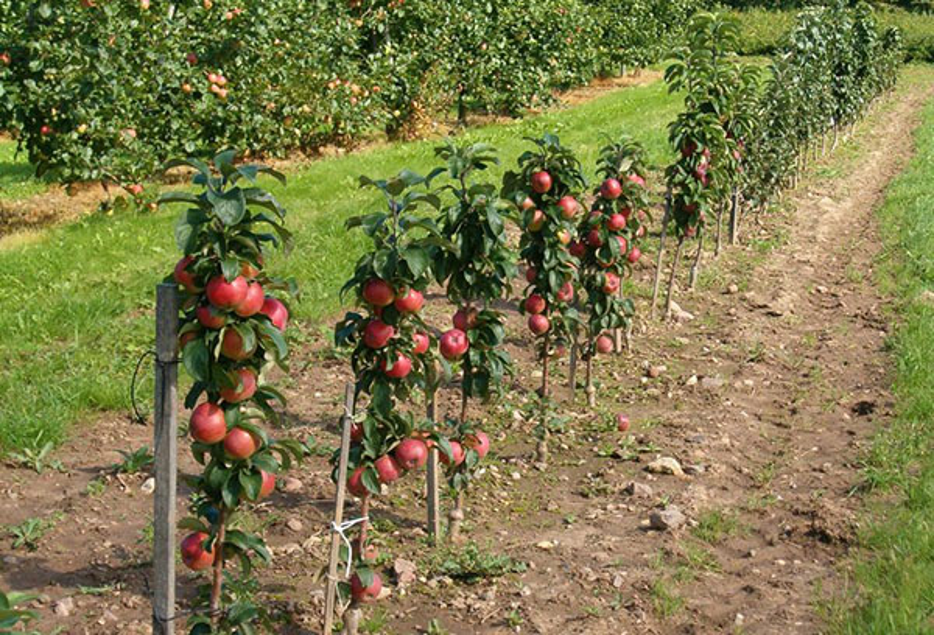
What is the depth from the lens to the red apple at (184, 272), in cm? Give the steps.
Edge pixels: (184, 256), (191, 293)
True size across the line of sight ~ 11.2 cm
Size in the image = sqrt((191 - 184)**2 + (293 - 256)**2) = 38 px
Focal length ~ 990 px
Depth = focal length * true size / size in the image = 990 * 11.2 / 38 = 291.8 cm
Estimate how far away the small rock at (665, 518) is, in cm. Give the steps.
Edge pixels: (649, 525), (685, 514)
True size across the line of sight ~ 18.4 cm
Size in the image = sqrt((685 - 649)**2 + (525 - 514)**2) = 38 px
Depth = focal length * true size / size in the image = 990 * 18.4 / 38 = 479.4 cm
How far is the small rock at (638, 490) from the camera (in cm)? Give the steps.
Edge pixels: (624, 486), (652, 494)
True size across the line of sight ~ 15.3 cm
Size in the image = sqrt((652 - 624)**2 + (494 - 486)**2) = 29 px
Depth = focal length * true size / size in the image = 990 * 15.3 / 29 = 522.3 cm
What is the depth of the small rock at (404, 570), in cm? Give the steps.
Edge pixels: (401, 557), (401, 586)
True size across the line of sight ~ 12.5 cm
Size in the image = 586 - 557 = 29 px
Depth = focal length * true size / size in the image = 990 * 12.5 / 29 = 426.7 cm
